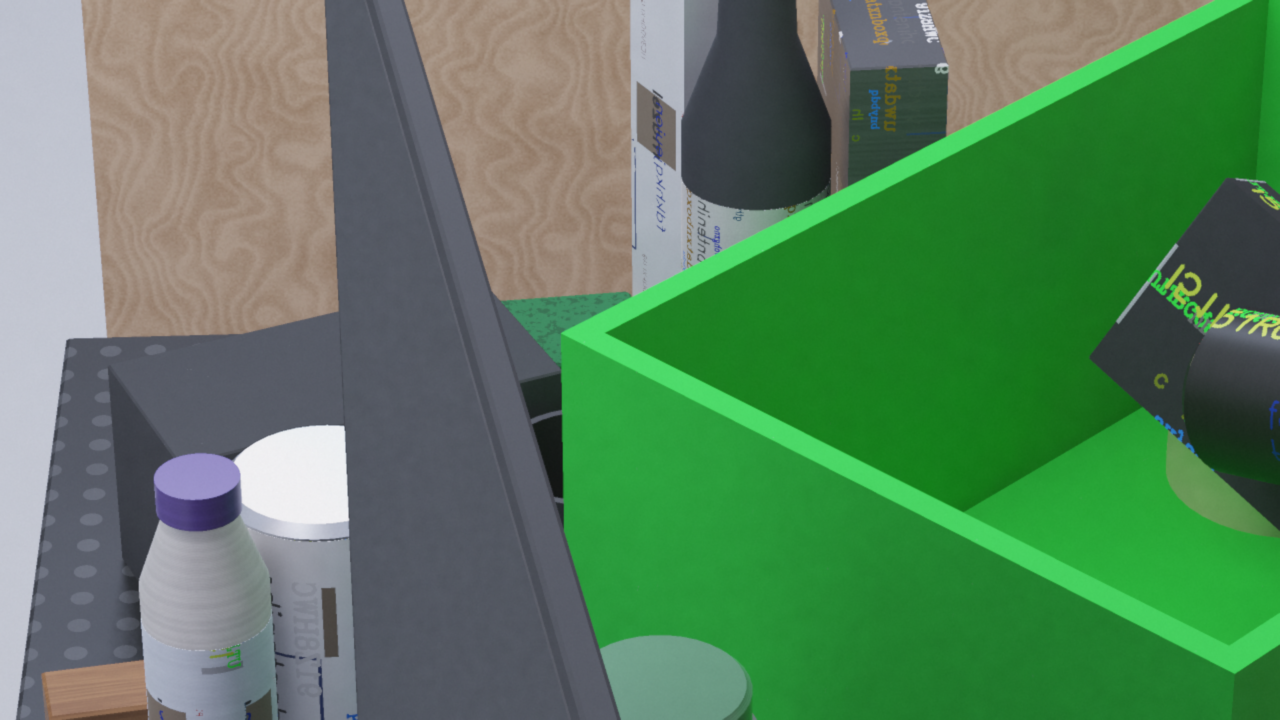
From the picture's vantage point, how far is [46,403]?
3390mm

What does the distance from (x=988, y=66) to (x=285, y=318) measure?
371mm

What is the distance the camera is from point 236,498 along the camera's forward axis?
5.106 ft

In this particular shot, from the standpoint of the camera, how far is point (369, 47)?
3.898ft

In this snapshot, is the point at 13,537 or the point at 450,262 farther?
the point at 13,537

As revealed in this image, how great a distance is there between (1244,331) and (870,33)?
216mm

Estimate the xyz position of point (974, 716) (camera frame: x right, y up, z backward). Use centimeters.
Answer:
(11.2, -11.9, -150.2)

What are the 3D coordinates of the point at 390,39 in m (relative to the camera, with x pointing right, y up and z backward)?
(-0.064, 0.082, -1.150)

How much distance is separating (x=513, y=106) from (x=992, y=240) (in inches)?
19.56

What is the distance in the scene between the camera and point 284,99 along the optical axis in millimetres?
2180

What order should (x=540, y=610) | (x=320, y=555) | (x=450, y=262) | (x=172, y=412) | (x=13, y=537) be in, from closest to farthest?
(x=540, y=610)
(x=450, y=262)
(x=320, y=555)
(x=172, y=412)
(x=13, y=537)

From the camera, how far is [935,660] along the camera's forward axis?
1.506m

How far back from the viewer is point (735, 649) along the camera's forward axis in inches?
62.27

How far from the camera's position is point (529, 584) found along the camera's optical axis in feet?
3.124

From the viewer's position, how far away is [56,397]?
3.397 meters

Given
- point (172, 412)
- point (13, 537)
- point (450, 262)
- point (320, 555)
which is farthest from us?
point (13, 537)

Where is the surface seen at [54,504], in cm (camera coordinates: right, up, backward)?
(-23.5, -5.8, -180.7)

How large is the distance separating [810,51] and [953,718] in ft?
2.367

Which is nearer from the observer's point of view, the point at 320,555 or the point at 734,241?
the point at 320,555

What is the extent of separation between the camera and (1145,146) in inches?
70.53

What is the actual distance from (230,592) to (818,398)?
0.255 meters

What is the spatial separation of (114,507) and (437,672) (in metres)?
0.657
